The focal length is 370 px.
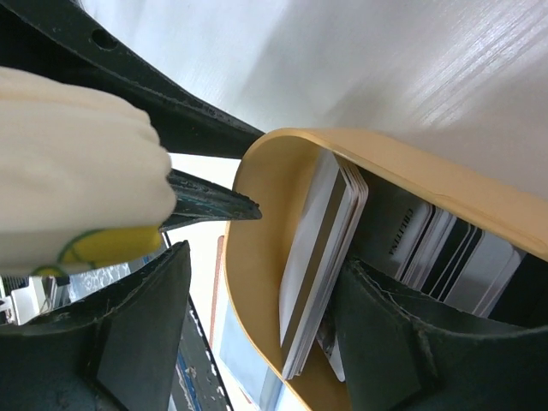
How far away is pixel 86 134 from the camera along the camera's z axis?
78 mm

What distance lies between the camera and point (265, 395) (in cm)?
23.1

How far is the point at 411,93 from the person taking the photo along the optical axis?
14.0 cm

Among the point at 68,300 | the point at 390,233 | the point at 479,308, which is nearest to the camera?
the point at 479,308

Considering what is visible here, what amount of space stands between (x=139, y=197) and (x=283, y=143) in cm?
7.4

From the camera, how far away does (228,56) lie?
0.728 ft

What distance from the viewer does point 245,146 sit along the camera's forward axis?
16.5 centimetres

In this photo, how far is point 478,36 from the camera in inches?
4.72

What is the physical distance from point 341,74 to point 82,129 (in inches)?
4.62

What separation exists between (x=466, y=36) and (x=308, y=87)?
72 mm

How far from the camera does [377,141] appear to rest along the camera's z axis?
0.128m

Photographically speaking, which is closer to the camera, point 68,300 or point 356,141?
point 356,141

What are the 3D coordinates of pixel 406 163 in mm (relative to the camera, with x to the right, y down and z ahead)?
(39, -12, 109)

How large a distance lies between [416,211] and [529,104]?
45 millimetres

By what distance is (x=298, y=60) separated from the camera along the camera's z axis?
18.0cm

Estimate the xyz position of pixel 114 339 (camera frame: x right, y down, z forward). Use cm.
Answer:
(-3.1, 2.6, 7.1)

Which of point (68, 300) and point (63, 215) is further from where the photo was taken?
point (68, 300)

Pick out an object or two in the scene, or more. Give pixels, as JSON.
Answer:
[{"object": "dish", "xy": [269, 214]}]
